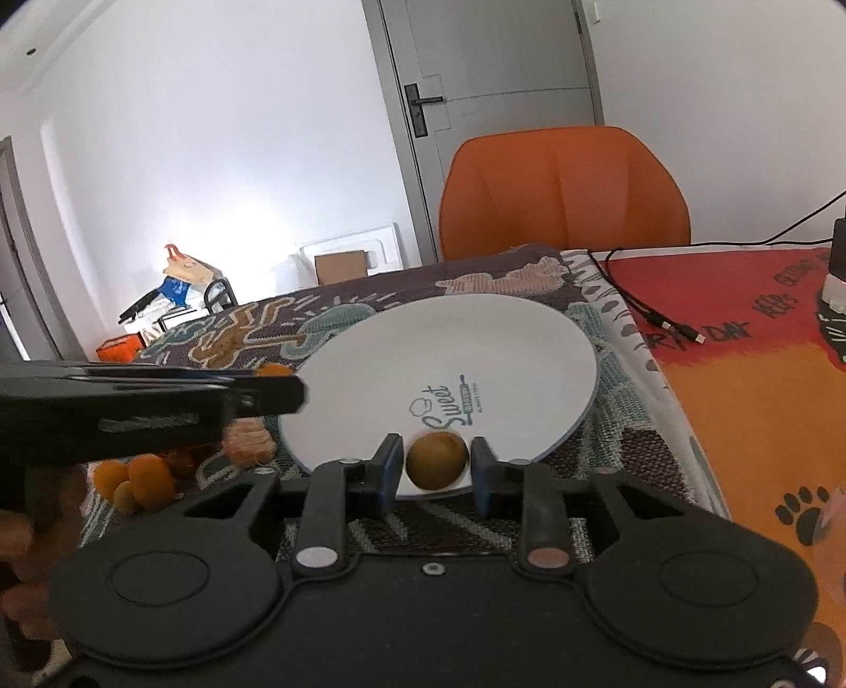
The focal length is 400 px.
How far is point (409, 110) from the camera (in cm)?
140.8
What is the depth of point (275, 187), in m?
1.61
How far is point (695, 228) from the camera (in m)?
0.92
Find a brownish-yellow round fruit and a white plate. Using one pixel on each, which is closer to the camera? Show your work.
Brownish-yellow round fruit: at (436, 459), depth ≈ 12.0 cm
White plate: at (503, 369), depth ≈ 28.4 cm
Depths: 12.0 < 28.4
Closer to the camera: brownish-yellow round fruit
